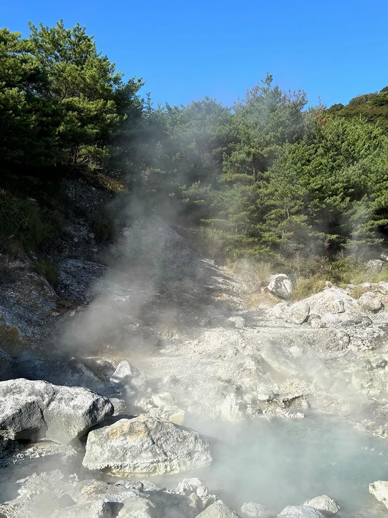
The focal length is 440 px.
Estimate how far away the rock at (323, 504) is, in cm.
428.1
